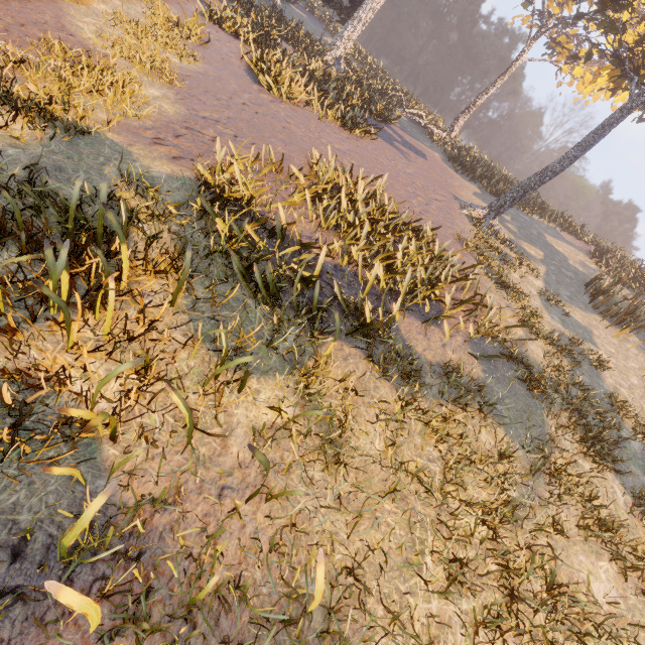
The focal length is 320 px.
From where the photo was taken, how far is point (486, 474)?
490 cm

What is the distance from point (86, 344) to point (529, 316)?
11038 millimetres

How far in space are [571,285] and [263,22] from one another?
74.2ft

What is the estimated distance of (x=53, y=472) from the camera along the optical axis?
85.0 inches

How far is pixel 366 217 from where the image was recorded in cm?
838

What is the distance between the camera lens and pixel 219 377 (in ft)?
12.8

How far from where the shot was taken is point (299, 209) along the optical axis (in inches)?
301

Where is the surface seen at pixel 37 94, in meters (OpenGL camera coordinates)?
(-5.18, 4.15, -5.87)

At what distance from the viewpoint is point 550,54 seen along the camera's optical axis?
26766 millimetres

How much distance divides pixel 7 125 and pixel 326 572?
7.30 metres

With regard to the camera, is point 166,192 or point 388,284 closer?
point 166,192

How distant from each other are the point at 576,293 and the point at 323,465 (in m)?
16.2

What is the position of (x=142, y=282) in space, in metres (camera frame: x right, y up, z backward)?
(-2.34, 0.52, -4.19)

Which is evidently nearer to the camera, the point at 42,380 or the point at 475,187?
the point at 42,380

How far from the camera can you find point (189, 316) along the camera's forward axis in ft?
13.9

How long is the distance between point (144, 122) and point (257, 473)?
7862mm

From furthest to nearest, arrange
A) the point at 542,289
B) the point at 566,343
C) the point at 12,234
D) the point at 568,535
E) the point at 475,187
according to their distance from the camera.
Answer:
the point at 475,187
the point at 542,289
the point at 566,343
the point at 568,535
the point at 12,234

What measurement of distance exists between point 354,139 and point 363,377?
1297cm

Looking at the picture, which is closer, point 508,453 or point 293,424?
point 293,424

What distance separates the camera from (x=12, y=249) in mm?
3613

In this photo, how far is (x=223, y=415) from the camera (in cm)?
361

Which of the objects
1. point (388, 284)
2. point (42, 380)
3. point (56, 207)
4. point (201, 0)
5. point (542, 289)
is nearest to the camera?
point (42, 380)

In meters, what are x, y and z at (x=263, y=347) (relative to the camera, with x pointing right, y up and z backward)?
(-0.83, -0.35, -4.52)
